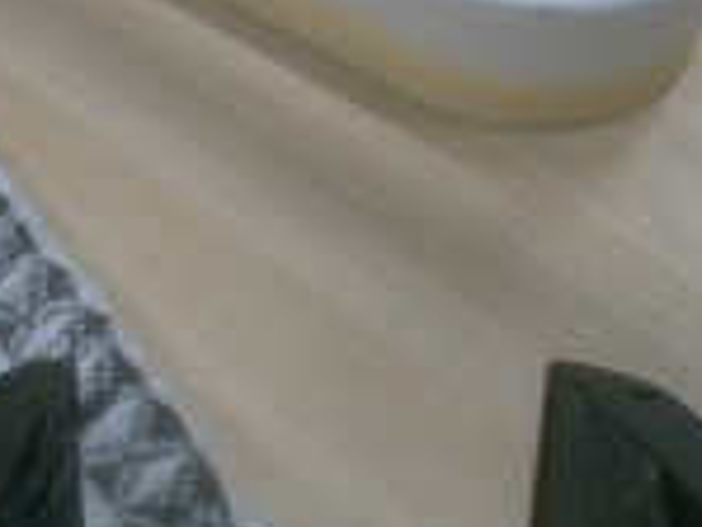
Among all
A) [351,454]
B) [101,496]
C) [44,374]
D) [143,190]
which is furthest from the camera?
[143,190]

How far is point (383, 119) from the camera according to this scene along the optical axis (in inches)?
7.06

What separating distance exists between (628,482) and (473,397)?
63 millimetres

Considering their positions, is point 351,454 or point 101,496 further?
point 351,454

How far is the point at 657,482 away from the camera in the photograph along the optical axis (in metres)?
0.08

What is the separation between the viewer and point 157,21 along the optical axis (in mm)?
191

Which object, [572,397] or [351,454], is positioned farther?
[351,454]

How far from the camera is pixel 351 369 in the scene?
149mm

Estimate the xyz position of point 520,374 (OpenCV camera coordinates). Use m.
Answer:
(0.024, 0.016, 0.150)

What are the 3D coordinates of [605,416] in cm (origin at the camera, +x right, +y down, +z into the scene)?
(2.1, 1.3, 9.0)

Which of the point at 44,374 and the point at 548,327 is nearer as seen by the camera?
the point at 44,374

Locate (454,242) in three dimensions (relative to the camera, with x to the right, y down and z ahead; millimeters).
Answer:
(15, -3, 164)

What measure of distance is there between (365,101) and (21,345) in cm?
7.7

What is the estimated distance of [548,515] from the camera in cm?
10.0

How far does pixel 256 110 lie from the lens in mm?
179

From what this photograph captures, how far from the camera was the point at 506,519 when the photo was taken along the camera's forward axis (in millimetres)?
136

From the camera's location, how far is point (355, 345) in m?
0.15

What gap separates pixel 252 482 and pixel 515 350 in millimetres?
44

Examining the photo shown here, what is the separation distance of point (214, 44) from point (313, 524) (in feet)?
0.31

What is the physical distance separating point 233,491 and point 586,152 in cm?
8.4

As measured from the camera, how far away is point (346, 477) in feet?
0.45

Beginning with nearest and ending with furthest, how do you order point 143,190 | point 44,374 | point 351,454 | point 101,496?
point 44,374 → point 101,496 → point 351,454 → point 143,190
